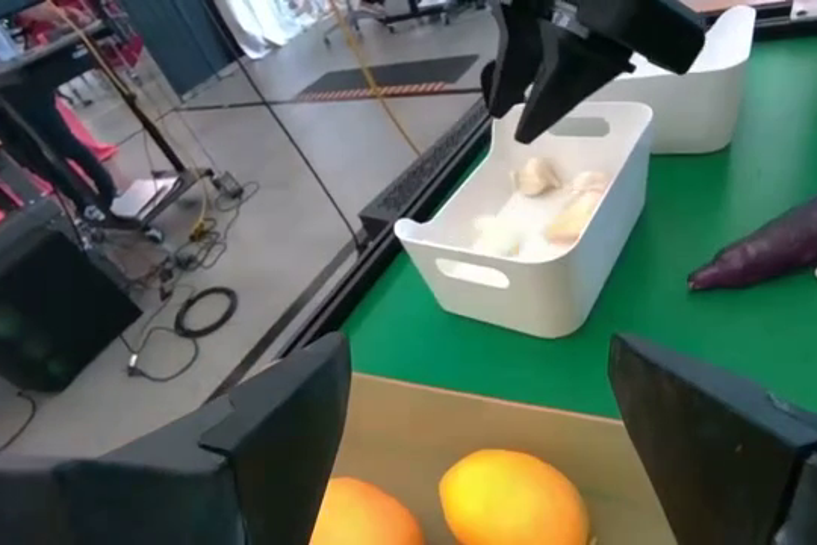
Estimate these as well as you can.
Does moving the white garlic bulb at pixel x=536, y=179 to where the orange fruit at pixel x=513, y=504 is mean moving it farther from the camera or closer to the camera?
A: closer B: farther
A

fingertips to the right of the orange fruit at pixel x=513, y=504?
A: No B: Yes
A

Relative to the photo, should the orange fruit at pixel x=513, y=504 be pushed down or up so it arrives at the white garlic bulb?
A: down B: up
B

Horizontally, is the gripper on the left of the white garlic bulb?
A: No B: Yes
B

